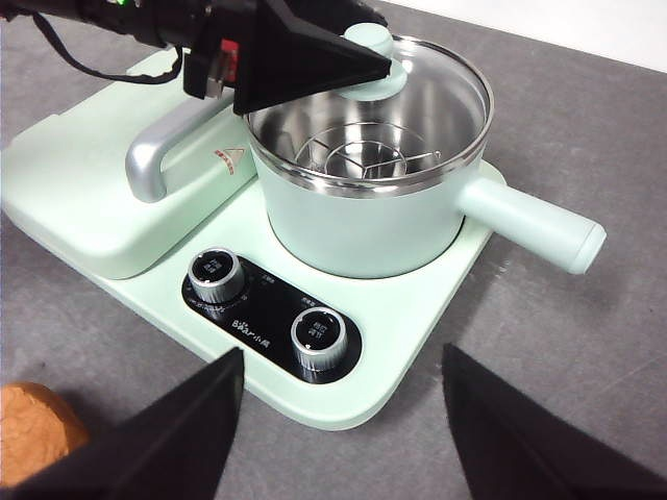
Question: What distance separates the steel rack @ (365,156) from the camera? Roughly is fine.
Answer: 36 centimeters

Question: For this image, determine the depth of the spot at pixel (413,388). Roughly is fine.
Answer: 33 centimeters

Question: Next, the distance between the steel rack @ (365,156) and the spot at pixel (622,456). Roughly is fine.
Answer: 31 centimeters

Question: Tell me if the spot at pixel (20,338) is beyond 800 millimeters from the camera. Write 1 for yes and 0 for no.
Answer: 0

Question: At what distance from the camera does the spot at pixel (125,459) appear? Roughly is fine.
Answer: 7 centimeters

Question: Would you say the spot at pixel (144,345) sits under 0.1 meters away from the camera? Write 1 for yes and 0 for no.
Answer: 0

